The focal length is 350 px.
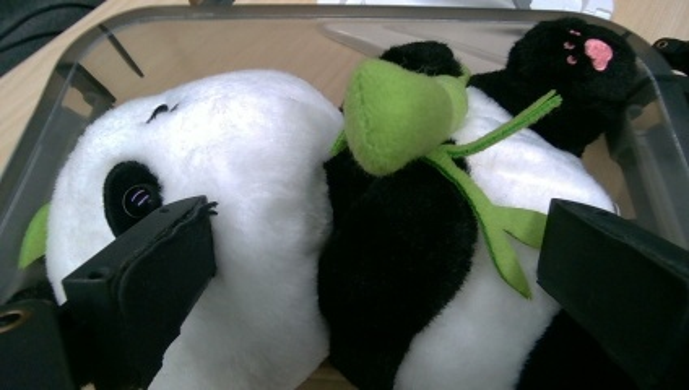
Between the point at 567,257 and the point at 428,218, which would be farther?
the point at 428,218

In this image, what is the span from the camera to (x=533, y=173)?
0.318 feet

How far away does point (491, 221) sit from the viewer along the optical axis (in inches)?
3.82

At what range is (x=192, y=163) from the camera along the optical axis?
99mm

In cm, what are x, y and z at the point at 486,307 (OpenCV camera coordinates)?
(4.1, 3.3, 10.3)

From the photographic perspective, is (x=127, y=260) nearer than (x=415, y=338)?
Yes

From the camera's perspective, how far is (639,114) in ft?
0.442

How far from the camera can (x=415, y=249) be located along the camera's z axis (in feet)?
0.351

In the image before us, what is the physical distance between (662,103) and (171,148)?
6.65 inches

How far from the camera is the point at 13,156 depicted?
0.124m

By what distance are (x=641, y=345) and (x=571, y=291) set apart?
0.056 feet

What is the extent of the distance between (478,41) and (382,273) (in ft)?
0.361

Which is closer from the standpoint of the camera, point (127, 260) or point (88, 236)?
point (127, 260)

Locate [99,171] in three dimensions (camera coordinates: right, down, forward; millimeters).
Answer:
(-72, -7, 104)

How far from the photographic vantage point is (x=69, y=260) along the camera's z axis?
102mm

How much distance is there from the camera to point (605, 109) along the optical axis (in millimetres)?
131

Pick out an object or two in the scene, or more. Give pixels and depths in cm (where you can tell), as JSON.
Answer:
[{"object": "green felt bamboo sprig", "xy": [407, 122]}, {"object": "plush panda", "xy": [268, 244], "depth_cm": 9.8}]

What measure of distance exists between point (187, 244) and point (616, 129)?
166 mm
